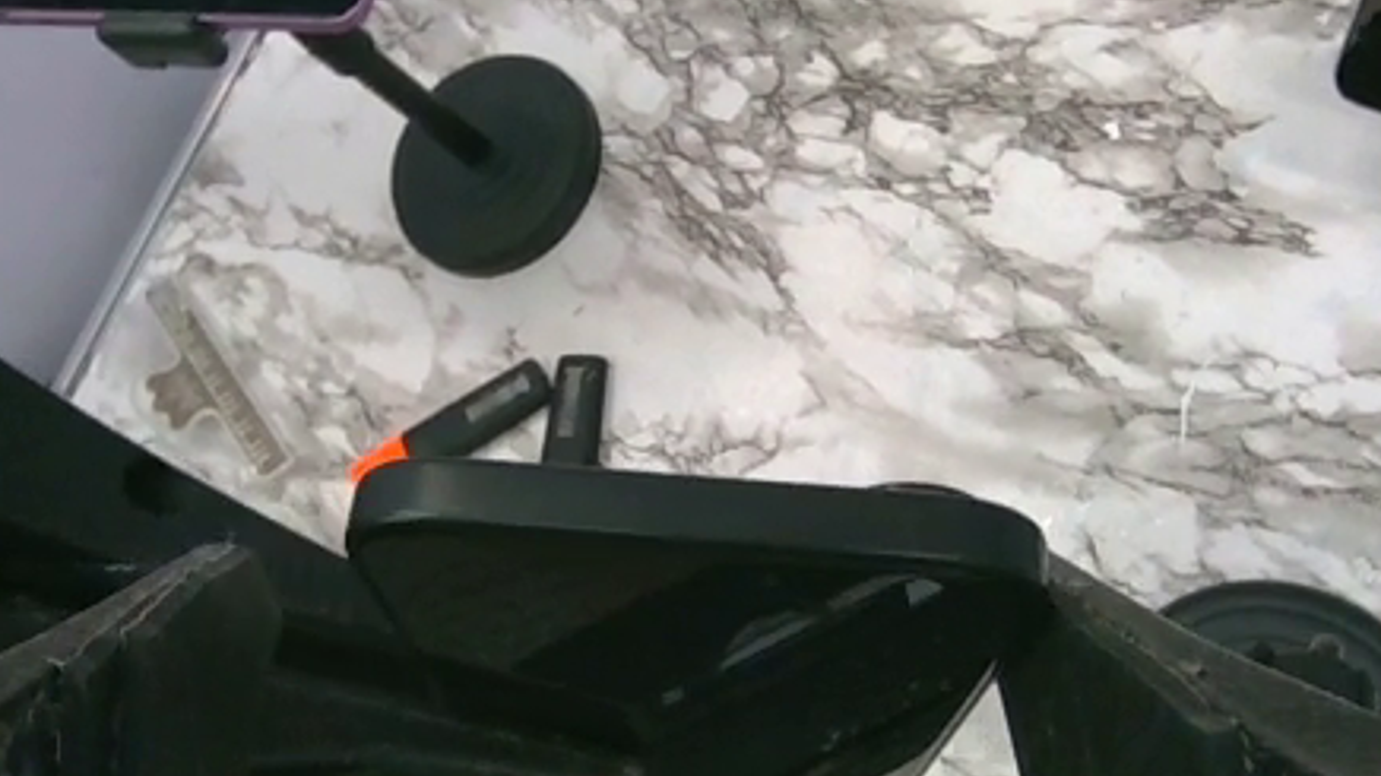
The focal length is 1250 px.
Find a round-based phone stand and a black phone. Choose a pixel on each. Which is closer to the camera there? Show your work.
Round-based phone stand: at (1300, 628), depth ≈ 41.9 cm
Black phone: at (783, 644), depth ≈ 14.3 cm
Comparison: 14.3 < 41.9
Answer: black phone
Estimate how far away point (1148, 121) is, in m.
0.491
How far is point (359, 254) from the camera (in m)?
0.637
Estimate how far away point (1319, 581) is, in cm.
42.8
